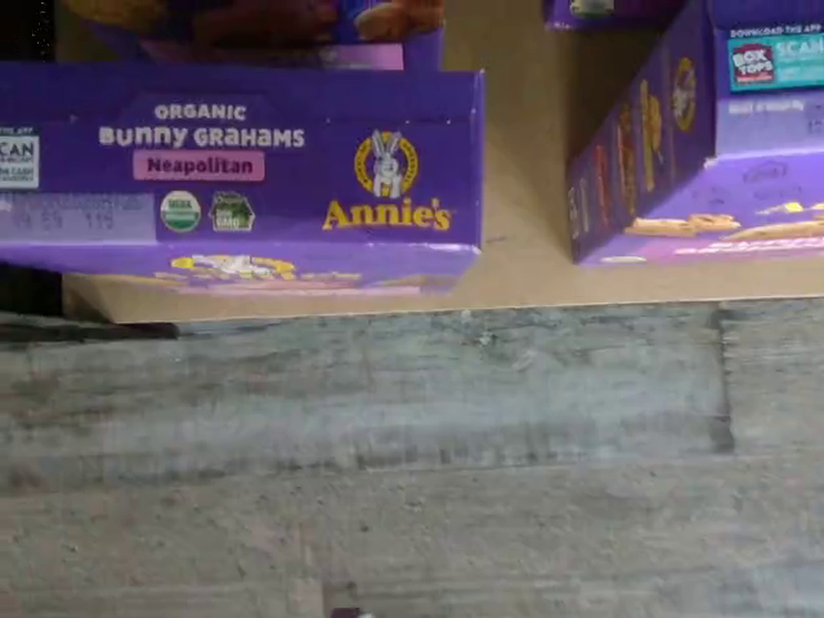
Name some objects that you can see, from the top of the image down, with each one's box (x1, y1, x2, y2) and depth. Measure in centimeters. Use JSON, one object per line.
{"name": "purple cracker box", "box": [566, 0, 824, 264], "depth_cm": 19.2}
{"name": "purple cracker box", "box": [63, 0, 444, 70], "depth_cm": 29.8}
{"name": "brown cardboard tray", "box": [64, 0, 824, 323], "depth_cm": 39.6}
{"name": "purple cracker box", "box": [0, 63, 484, 295], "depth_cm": 18.8}

